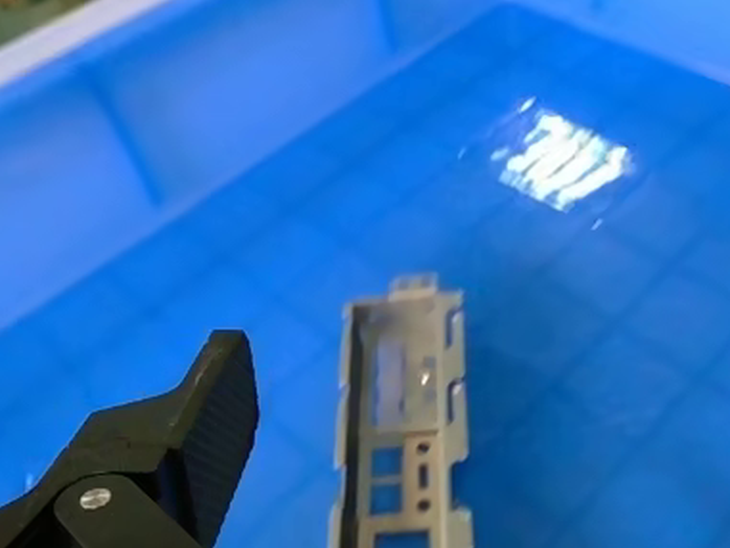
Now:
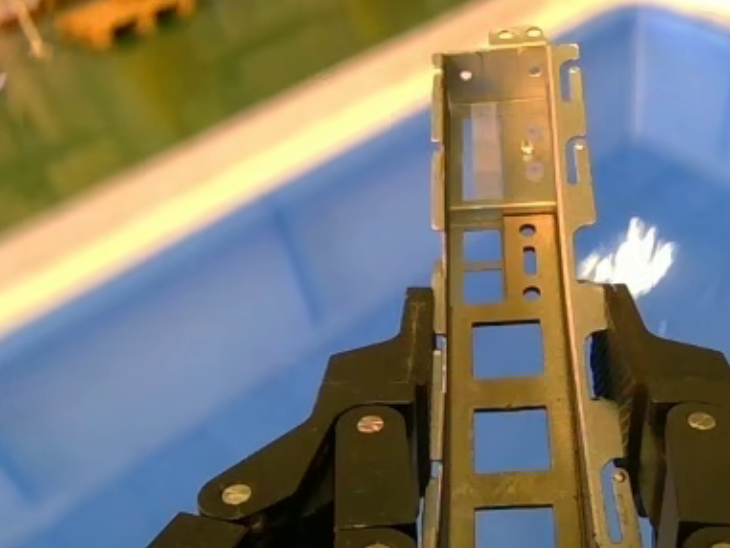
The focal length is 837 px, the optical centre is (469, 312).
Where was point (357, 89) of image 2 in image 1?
out of view
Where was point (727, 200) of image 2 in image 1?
[601, 52]
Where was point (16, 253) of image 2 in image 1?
out of view
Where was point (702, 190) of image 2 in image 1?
[575, 44]
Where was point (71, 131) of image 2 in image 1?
out of view
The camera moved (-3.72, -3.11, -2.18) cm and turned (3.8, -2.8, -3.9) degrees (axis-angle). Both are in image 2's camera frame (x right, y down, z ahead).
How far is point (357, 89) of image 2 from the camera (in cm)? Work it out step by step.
Same point in image 1: out of view, so can't triangulate
Depth ≈ 42.5 cm
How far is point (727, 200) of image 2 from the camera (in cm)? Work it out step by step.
Same point in image 1: (601, 52)
Lens distortion: small
Corrected for the turn = (601, 52) rotated by (-3.8, 2.8, 3.9) degrees = (656, 120)
Parallax in y = 120 − 200 = -80 px
Pixels from centre = 120 − 312 = -192 px
Depth = (focal length × move down − pixels from centre × move ahead) ÷ parallax = (837 × (-3.11) − (-192) × (-2.18)) ÷ (-80) = (-2603.07 − 418.56) ÷ (-80) = -3021.63 ÷ (-80) = 37.8 cm
